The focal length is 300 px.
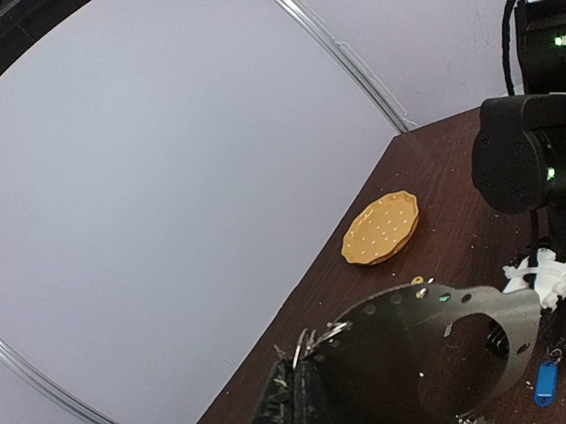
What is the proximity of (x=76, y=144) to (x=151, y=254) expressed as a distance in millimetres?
308

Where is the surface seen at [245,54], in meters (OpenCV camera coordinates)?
(-0.126, -0.453, 0.718)

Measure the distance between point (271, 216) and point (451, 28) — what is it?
668 mm

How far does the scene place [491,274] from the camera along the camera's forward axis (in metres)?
0.340

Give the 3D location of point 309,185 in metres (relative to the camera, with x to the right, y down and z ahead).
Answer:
(0.048, -0.091, 0.777)

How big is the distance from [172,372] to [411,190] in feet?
2.276

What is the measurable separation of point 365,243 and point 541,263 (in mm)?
449

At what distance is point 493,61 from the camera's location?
0.551m

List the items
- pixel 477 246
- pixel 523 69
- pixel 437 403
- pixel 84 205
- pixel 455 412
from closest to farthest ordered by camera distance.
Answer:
pixel 523 69
pixel 455 412
pixel 437 403
pixel 477 246
pixel 84 205

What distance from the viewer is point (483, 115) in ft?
0.482

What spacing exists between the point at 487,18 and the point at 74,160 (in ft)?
3.263

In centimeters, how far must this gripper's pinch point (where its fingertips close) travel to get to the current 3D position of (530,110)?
16.9

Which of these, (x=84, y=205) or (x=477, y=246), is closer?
(x=477, y=246)

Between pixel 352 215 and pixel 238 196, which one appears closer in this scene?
pixel 238 196

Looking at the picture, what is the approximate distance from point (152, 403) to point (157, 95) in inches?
28.78

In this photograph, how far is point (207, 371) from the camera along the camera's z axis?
627 mm

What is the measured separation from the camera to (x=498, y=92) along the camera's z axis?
1.995ft

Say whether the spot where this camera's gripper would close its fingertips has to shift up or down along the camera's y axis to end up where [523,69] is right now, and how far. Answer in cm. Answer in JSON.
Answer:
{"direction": "up", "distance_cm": 16.7}

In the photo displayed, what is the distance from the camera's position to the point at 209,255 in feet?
2.143

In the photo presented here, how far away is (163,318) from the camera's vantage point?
597 millimetres

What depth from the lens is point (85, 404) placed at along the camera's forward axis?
48.6cm

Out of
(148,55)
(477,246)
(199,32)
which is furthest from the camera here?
(199,32)

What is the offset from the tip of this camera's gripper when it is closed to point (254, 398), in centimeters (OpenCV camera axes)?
(-7.6, 30.7, 43.0)

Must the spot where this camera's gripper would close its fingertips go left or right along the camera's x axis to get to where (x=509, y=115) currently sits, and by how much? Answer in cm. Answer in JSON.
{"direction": "right", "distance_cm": 11.9}

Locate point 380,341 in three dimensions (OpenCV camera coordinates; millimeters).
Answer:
(31, 42, 95)

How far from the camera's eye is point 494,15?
18.04 inches

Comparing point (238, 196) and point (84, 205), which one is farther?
point (238, 196)
